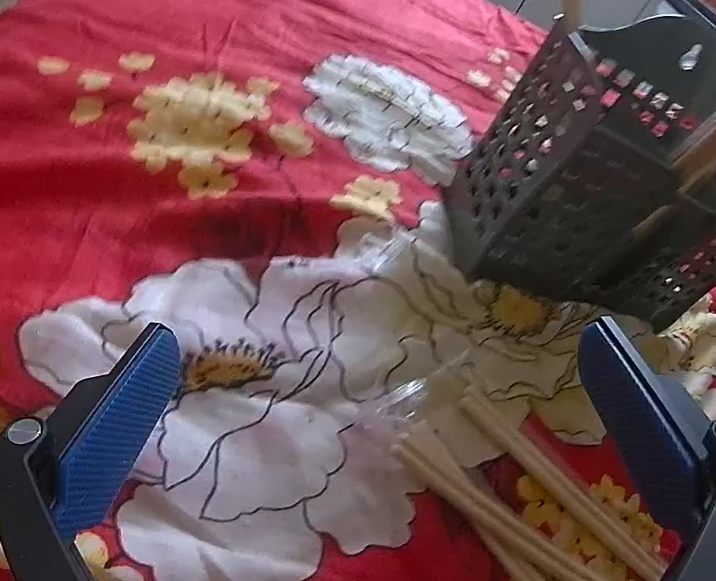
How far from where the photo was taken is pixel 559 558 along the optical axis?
17.0cm

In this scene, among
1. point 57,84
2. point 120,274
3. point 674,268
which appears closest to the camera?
point 120,274

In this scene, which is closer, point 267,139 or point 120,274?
point 120,274

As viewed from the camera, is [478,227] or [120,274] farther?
[478,227]

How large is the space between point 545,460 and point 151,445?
0.510 ft

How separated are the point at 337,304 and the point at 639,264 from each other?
0.548ft

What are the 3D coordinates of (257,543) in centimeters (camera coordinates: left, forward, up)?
(3.1, 13.8, -8.1)

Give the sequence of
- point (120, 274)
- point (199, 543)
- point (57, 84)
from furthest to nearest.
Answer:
1. point (57, 84)
2. point (120, 274)
3. point (199, 543)

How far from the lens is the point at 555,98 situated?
19.0 cm

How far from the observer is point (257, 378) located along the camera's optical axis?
0.552ft

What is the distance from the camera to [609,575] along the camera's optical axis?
0.578 ft

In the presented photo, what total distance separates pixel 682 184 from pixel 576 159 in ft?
0.199

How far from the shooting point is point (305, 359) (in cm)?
18.0

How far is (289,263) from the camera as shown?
0.635ft

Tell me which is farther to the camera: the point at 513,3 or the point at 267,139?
the point at 513,3

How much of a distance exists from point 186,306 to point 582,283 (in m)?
0.197

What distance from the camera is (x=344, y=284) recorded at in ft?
0.656

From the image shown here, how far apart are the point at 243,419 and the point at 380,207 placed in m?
0.124

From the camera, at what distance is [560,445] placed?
0.206 meters

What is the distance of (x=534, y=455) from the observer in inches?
7.69

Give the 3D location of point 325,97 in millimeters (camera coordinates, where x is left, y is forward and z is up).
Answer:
(19, 268, 111)

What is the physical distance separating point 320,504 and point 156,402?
0.252 ft

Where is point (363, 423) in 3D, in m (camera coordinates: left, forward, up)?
(-0.002, 0.178, -0.050)
